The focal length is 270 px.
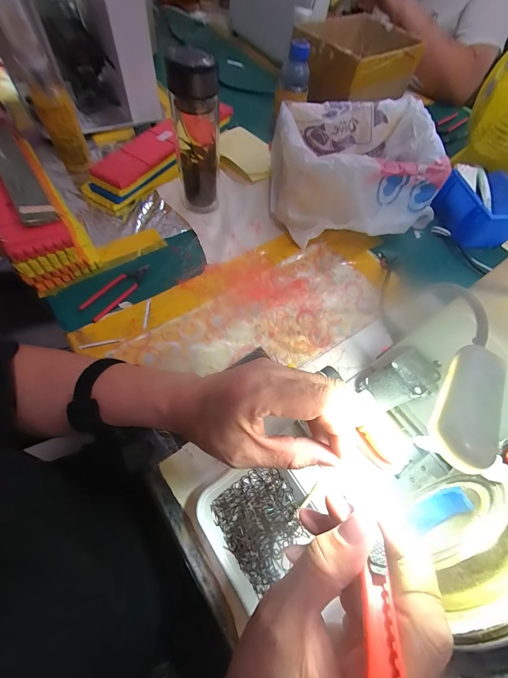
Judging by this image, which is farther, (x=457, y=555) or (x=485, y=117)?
(x=485, y=117)

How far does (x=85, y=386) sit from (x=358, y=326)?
1.209ft

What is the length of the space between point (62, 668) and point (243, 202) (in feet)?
2.182

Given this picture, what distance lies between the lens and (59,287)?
42.7cm

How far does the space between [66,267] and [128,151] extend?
31.3 centimetres

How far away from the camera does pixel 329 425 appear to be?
6.71 inches

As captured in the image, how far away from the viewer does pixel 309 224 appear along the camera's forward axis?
46.2 centimetres

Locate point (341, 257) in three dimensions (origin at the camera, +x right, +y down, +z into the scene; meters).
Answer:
(0.160, -0.149, 0.497)

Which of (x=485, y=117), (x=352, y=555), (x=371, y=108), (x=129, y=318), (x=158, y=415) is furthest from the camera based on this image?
(x=485, y=117)

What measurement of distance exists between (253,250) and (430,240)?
0.385 meters

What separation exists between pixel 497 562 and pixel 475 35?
1.467 m

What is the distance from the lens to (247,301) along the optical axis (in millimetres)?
420

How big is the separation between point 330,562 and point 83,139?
83.8 cm

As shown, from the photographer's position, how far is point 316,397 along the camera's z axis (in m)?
0.167

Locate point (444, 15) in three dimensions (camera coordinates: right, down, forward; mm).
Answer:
(655, -1110, 941)

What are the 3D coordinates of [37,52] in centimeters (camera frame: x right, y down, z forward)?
(-44.2, -58.2, 55.8)

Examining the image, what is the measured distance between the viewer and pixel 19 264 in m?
0.380

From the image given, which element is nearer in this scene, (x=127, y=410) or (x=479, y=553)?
(x=479, y=553)

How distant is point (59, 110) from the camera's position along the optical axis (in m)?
0.551

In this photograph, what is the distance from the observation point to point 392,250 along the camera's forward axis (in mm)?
536

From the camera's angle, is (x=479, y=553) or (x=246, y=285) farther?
(x=246, y=285)

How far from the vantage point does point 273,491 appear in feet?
0.989

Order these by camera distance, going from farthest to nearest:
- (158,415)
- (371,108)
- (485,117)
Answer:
(485,117) → (371,108) → (158,415)
